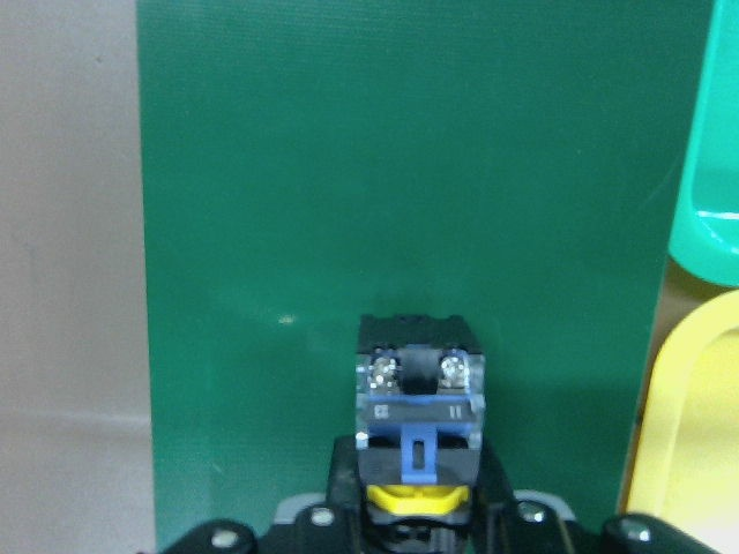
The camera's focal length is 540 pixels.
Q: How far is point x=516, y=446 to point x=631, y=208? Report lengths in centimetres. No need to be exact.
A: 8 centimeters.
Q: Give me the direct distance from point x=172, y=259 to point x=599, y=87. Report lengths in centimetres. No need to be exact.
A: 12 centimeters.
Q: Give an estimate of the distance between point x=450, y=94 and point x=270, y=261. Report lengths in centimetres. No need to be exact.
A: 7 centimeters.
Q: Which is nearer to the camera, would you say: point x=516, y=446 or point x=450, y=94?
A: Point x=450, y=94.
